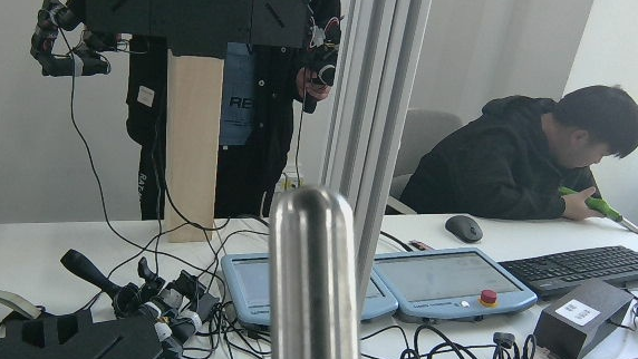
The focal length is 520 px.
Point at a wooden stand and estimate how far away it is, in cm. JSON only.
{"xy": [195, 77], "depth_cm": 99.3}
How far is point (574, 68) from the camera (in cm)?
206.1
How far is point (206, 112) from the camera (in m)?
1.03
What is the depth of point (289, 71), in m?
1.37
